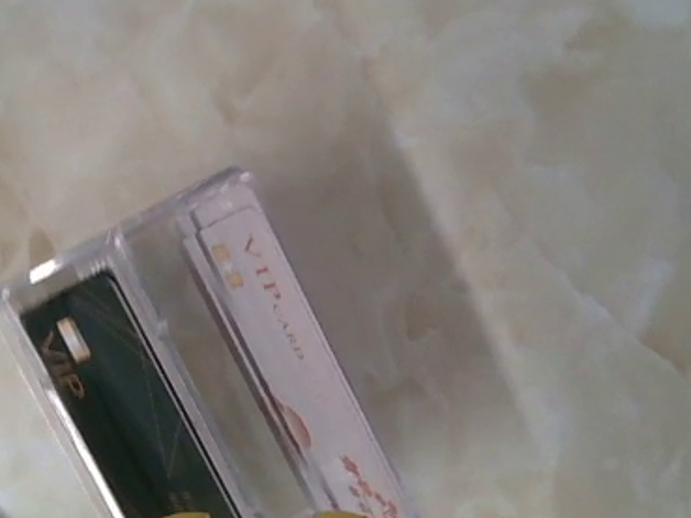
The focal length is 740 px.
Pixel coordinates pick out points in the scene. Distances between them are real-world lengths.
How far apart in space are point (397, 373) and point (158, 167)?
0.097 metres

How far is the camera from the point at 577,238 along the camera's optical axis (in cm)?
24.0

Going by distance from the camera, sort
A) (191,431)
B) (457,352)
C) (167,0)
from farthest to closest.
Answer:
(457,352), (167,0), (191,431)

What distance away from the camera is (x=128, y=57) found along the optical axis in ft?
0.700

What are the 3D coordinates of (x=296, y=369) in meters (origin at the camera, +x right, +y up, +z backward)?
(-0.012, -0.026, -0.172)

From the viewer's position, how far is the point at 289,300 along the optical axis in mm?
160

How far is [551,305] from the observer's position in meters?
0.240

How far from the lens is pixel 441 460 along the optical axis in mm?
236

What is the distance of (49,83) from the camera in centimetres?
21.0

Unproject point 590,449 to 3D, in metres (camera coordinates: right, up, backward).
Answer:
(0.078, -0.061, -0.244)

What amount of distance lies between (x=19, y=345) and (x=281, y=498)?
0.093 metres

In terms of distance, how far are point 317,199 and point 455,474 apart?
9.7 cm

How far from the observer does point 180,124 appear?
217 mm

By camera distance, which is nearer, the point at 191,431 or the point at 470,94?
the point at 191,431

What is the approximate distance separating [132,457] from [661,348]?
169 mm

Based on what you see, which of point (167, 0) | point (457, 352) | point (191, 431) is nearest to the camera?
point (191, 431)

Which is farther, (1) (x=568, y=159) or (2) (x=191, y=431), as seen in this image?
(1) (x=568, y=159)

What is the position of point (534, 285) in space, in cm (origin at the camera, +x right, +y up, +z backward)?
(5.8, -0.8, -23.9)

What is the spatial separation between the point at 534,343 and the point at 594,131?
0.069m

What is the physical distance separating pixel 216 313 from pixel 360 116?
7.4 centimetres

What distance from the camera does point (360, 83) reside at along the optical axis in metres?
0.226

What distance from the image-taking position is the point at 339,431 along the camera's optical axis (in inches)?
6.72

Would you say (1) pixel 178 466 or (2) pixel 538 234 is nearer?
(1) pixel 178 466
